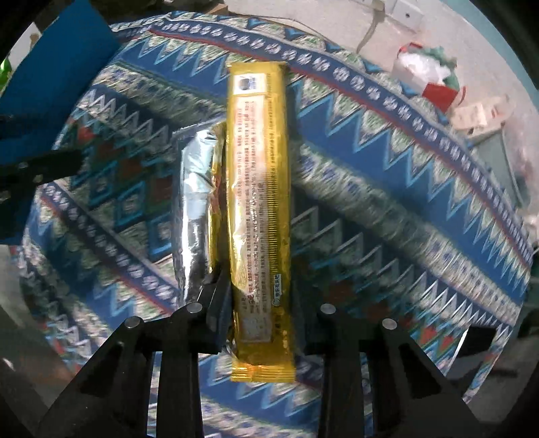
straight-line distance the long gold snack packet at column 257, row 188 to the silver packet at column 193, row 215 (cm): 4
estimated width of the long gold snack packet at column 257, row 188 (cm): 3
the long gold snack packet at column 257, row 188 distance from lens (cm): 11
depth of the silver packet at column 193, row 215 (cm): 11
